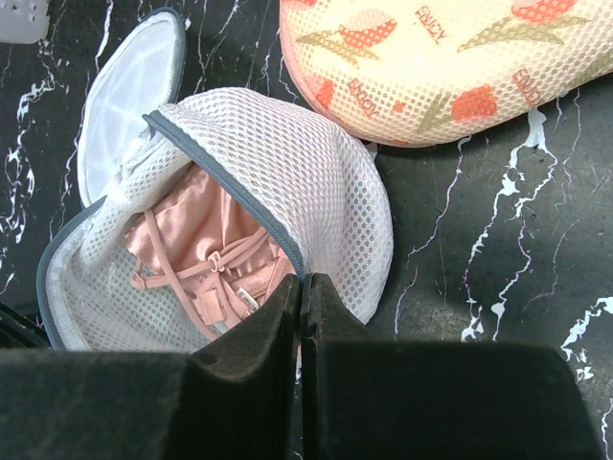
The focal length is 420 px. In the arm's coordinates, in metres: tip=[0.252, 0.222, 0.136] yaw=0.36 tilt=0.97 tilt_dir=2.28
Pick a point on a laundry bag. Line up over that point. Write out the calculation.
Laundry bag: pixel (228, 181)
Where the gripper would land: (381, 265)
Gap right in the image: about -0.029 m
Gap up in the image: about 0.037 m
Image right, in the arm's axes = (cos(yaw), sin(yaw)) = (cos(0.36), sin(0.36)) = (0.936, 0.352)
Image up, in the arm's axes = (-sin(yaw), cos(yaw)) = (-0.352, 0.936)
Move = gap right * image right + gap up * image up = -0.029 * (0.936, 0.352) + 0.037 * (-0.352, 0.936) = (-0.040, 0.024) m
Target = tip + move = (0.252, 0.222) + (-0.040, 0.024) = (0.212, 0.246) m
Length of the move = sqrt((-0.040)^2 + 0.024^2) = 0.047 m
Lined up to begin with (within 0.02 m)? 0.047 >= 0.02, so no
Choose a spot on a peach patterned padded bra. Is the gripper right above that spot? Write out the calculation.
Peach patterned padded bra: pixel (205, 249)
Where the gripper would land: (381, 265)
Gap right in the image: about -0.077 m
Gap up in the image: about 0.010 m
Image right, in the arm's axes = (cos(yaw), sin(yaw)) = (cos(0.36), sin(0.36)) = (0.936, 0.352)
Image up, in the arm's axes = (-sin(yaw), cos(yaw)) = (-0.352, 0.936)
Move = gap right * image right + gap up * image up = -0.077 * (0.936, 0.352) + 0.010 * (-0.352, 0.936) = (-0.076, -0.018) m
Target = tip + move = (0.252, 0.222) + (-0.076, -0.018) = (0.176, 0.204) m
Length of the move = sqrt((-0.076)^2 + (-0.018)^2) = 0.078 m
Lined up (within 0.02 m)? 0.078 >= 0.02, so no
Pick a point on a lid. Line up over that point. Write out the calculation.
Lid: pixel (138, 80)
Where the gripper would land: (381, 265)
Gap right in the image: about -0.169 m
Gap up in the image: about 0.127 m
Image right, in the arm's axes = (cos(yaw), sin(yaw)) = (cos(0.36), sin(0.36)) = (0.936, 0.352)
Image up, in the arm's axes = (-sin(yaw), cos(yaw)) = (-0.352, 0.936)
Move = gap right * image right + gap up * image up = -0.169 * (0.936, 0.352) + 0.127 * (-0.352, 0.936) = (-0.203, 0.059) m
Target = tip + move = (0.252, 0.222) + (-0.203, 0.059) = (0.049, 0.281) m
Length of the move = sqrt((-0.203)^2 + 0.059^2) = 0.211 m
Lined up to begin with (within 0.02 m)? 0.211 >= 0.02, so no
